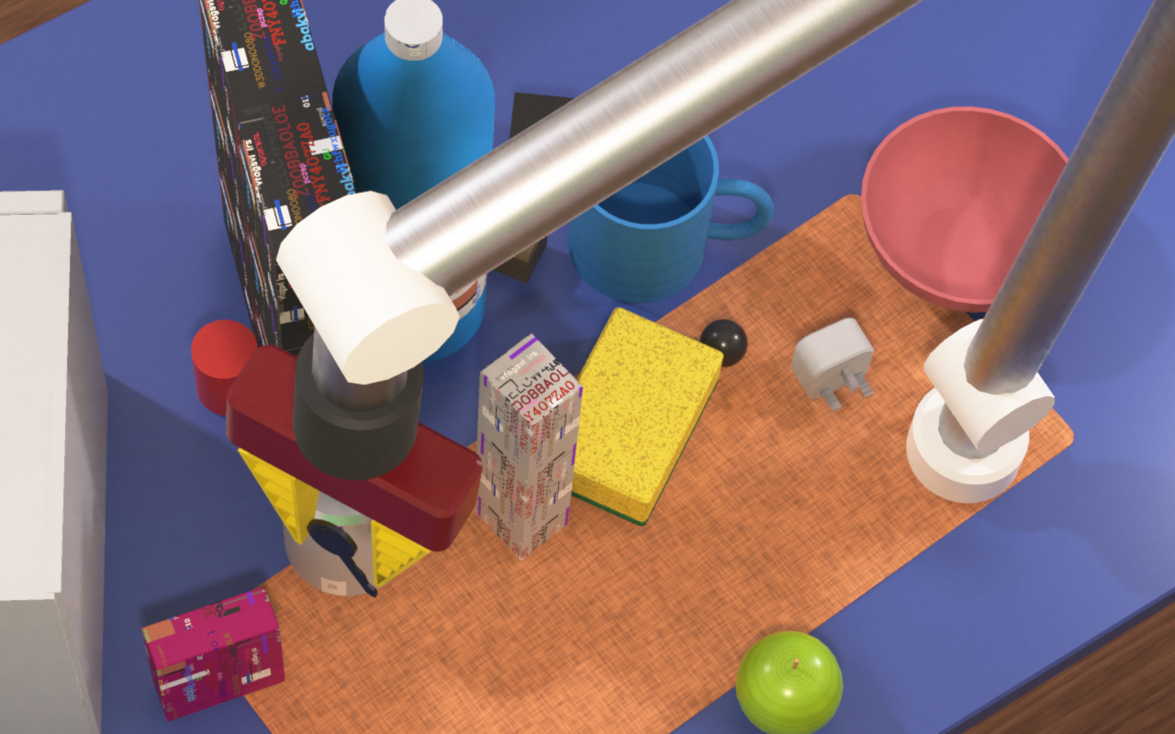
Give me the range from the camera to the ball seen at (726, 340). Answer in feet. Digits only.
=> 6.0
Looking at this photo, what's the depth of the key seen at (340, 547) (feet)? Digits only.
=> 4.7
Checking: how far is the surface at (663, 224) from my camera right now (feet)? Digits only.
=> 5.8
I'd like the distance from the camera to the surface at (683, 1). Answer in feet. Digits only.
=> 6.4
